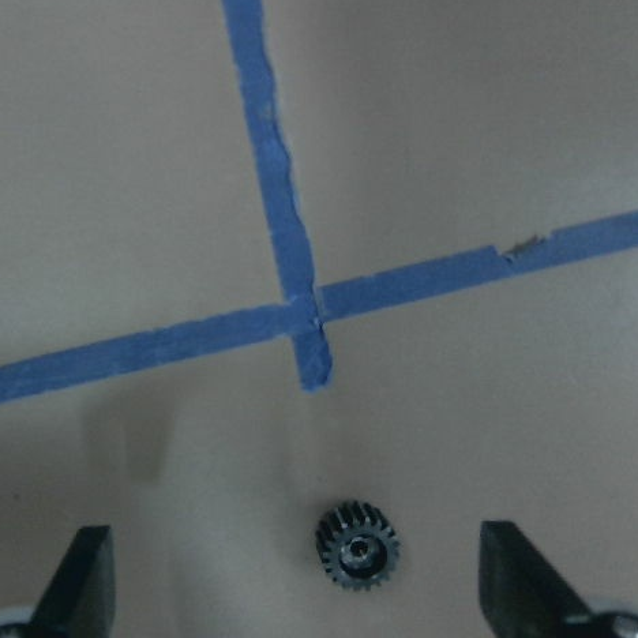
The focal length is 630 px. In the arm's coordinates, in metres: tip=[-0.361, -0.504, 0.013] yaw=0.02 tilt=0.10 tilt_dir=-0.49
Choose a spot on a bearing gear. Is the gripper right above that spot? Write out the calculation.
Bearing gear: pixel (360, 544)
Where the gripper would land: (282, 506)
Offset right in the picture ≈ 0.021 m
Offset up in the picture ≈ -0.010 m
Picture right, in the arm's axes = (cos(yaw), sin(yaw)) = (cos(0.02), sin(0.02)) = (1.000, 0.020)
Picture up, in the arm's axes = (-sin(yaw), cos(yaw)) = (-0.020, 1.000)
Move = offset right × picture right + offset up × picture up = 0.021 × (1.000, 0.020) + (-0.010) × (-0.020, 1.000) = (0.021, -0.010) m
Target = tip + move = (-0.361, -0.504) + (0.021, -0.010) = (-0.340, -0.514) m
Distance to move = √(0.021² + (-0.010)²) = 0.023 m
Lined up (within 0.02 m)? 0.023 ≥ 0.02, so no
